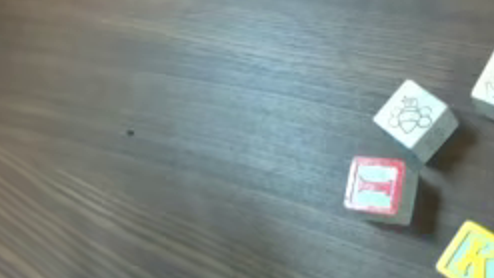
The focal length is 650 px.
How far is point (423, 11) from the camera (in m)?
0.394
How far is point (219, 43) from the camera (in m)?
0.468
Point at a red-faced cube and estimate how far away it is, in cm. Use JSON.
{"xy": [379, 185], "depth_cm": 34.9}
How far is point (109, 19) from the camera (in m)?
0.534
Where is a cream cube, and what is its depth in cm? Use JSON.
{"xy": [415, 117], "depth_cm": 34.7}
